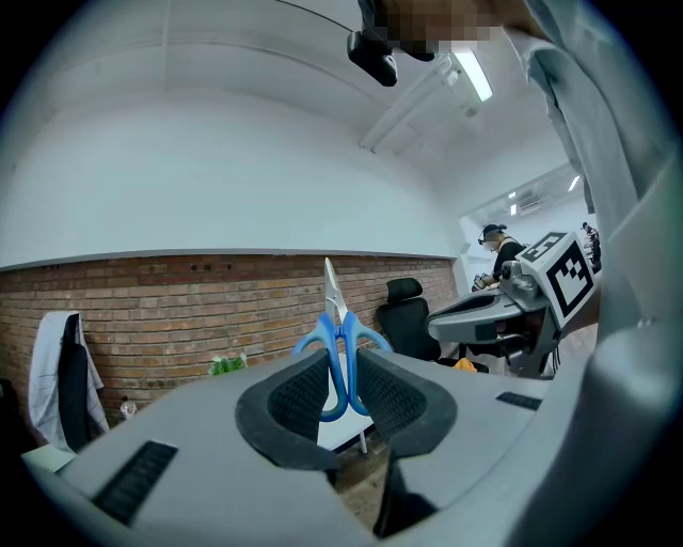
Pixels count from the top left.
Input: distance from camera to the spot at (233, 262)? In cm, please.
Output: 86.6 cm.
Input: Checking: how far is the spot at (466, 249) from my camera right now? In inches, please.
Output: It's roughly 101.4 in from the lens.
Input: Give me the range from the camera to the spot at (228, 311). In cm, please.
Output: Roughly 79.4 cm.
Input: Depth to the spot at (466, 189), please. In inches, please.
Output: 91.5 in or so.
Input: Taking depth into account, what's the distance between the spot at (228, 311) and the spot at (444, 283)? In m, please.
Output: It's about 2.734 m.
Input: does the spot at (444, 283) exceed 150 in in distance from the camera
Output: no
